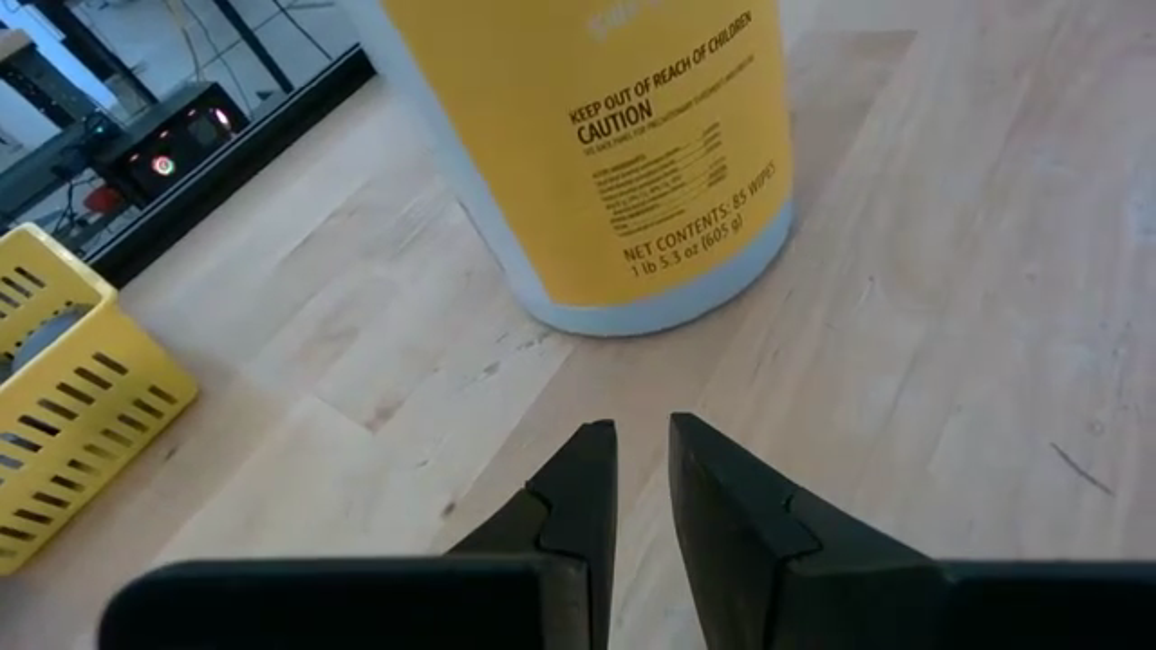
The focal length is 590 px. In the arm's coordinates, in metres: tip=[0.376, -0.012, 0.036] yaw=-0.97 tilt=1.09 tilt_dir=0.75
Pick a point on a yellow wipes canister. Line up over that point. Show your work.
Yellow wipes canister: at (600, 102)
Spot straight below the gripper: (676, 532)
Error right in the picture ≈ 0.003 m
Error up in the picture ≈ 0.062 m
Picture right, in the arm's axes = (cos(yaw), sin(yaw)) = (cos(-0.97), sin(-0.97)) = (0.565, -0.825)
Picture up, in the arm's axes = (-sin(yaw), cos(yaw)) = (0.825, 0.565)
Move = error right × picture right + error up × picture up = 0.003 × (0.565, -0.825) + 0.062 × (0.825, 0.565) = (0.053, 0.033) m
New position = tip + move = (0.376, -0.012) + (0.053, 0.033) = (0.429, 0.021) m
Length of the move = √(0.053² + 0.033²) = 0.062 m
Already lined up (within 0.02 m)? 0.062 ≥ 0.02, so no
